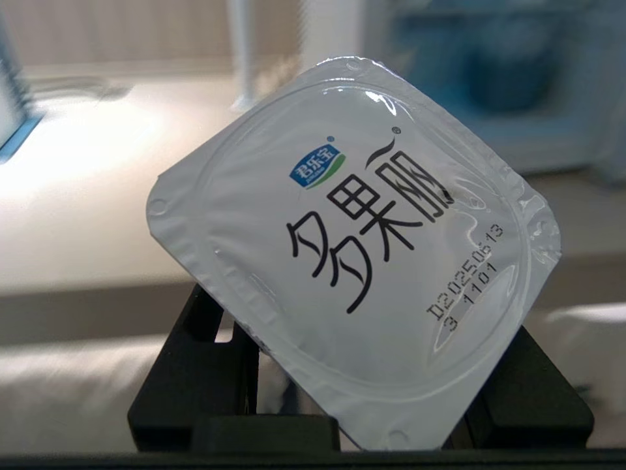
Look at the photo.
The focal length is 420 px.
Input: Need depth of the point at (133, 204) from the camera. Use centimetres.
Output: 53.6 centimetres
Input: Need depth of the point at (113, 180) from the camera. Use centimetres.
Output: 58.6 centimetres
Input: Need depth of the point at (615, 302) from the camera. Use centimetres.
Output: 53.6 centimetres
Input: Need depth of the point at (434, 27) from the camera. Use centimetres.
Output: 58.5 centimetres
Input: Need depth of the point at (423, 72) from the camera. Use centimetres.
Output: 68.3 centimetres
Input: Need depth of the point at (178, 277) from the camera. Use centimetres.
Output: 42.2 centimetres
